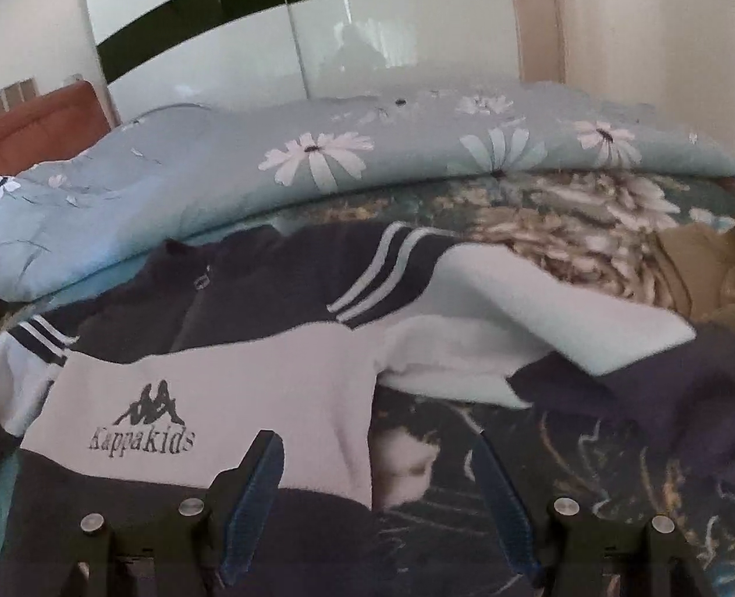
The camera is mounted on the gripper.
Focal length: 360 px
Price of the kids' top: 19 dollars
**Question:** Compared to the spot at x=597, y=500, how much farther from the lens is the spot at x=195, y=462, in m? No need to be exact. Return JSON.
**Answer:** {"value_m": 0.05}

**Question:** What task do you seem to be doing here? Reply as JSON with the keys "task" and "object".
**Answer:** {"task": "handling or folding clothing on a bed", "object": "sweatshirt"}

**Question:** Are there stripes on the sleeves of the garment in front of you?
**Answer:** Yes, there are light stripes on its sleeves.

**Question:** Is it the case that the spot at x=102, y=370 is closer to the camera than the spot at x=203, y=134? Return JSON.
**Answer:** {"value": true}

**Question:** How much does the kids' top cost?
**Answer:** 19 dollars

**Question:** So how far away from us is the quilt at pixel x=319, y=160 in this picture, in m? No need to be exact. Return JSON.
**Answer:** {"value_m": 0.49}

**Question:** So how far away from us is the spot at x=579, y=260 in this picture, in m? No need to be exact. Return JSON.
**Answer:** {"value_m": 0.30}

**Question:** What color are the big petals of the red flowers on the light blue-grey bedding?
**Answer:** The petals are white, not red.

